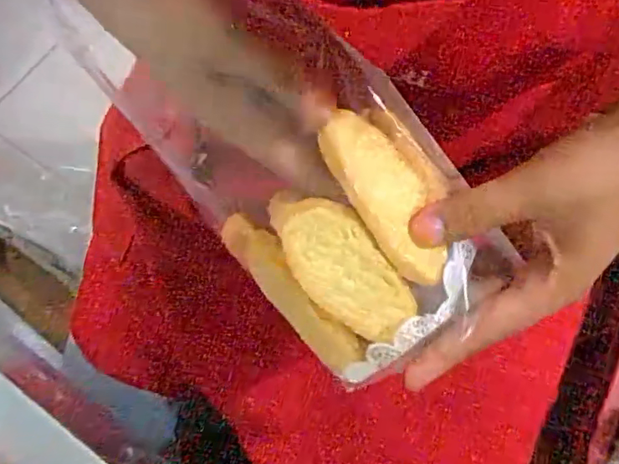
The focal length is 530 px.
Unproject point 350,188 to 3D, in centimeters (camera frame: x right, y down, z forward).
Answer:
(1.8, -1.9, 22.9)

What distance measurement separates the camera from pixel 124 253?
452 mm

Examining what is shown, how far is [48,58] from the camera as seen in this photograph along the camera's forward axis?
51.38 inches

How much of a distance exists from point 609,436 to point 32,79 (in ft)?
4.356

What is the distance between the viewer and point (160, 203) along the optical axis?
1.539ft

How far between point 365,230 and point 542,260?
82mm

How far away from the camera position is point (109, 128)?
0.447 meters

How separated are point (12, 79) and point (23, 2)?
10.36 inches

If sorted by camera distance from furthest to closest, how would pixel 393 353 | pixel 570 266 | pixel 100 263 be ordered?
pixel 100 263 > pixel 393 353 > pixel 570 266

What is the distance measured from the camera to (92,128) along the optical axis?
4.300 feet

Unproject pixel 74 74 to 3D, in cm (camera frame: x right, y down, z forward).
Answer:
(-56.3, -37.9, 130.9)

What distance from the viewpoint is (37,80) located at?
126.7 centimetres

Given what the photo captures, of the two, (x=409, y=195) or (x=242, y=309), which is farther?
(x=242, y=309)

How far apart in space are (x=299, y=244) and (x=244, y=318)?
26.8 cm

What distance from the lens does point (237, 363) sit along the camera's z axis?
18.72 inches

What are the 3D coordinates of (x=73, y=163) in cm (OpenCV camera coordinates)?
(-53.2, -15.5, 123.3)

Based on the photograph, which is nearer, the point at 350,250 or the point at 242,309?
the point at 350,250

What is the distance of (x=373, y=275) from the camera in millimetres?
239

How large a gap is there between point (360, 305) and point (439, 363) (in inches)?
1.81

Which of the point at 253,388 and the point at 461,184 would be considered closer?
the point at 461,184

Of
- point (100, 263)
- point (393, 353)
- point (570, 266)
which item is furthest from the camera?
point (100, 263)

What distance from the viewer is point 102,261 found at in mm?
448

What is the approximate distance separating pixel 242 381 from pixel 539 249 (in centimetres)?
31.5
